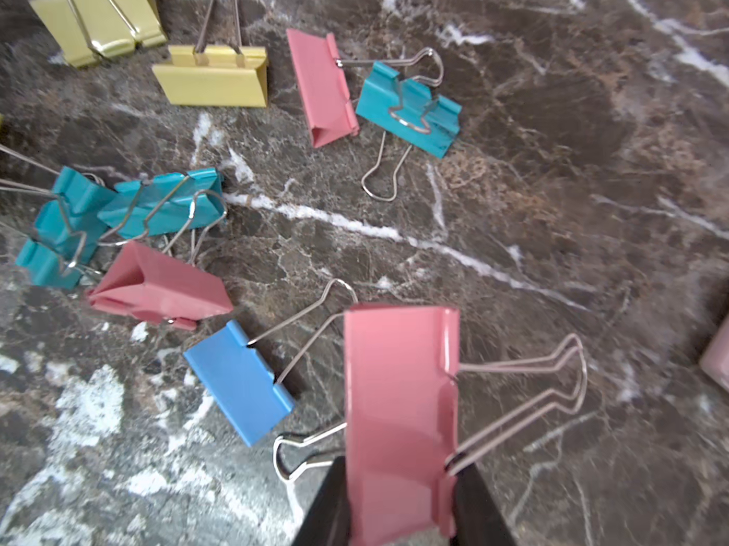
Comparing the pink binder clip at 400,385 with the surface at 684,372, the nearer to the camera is the pink binder clip at 400,385.
